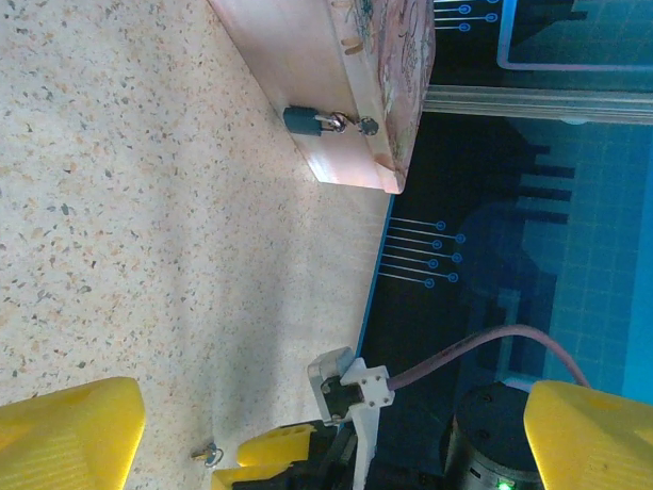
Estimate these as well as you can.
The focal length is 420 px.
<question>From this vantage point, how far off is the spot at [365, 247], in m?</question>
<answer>0.642 m</answer>
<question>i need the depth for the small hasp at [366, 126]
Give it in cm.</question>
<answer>29.5 cm</answer>
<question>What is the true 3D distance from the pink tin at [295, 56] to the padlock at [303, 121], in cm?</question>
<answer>5.7 cm</answer>
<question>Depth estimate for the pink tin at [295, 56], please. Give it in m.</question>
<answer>0.254 m</answer>
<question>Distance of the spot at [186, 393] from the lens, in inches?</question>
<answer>10.8 in</answer>
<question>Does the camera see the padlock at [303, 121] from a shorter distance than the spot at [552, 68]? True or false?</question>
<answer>True</answer>
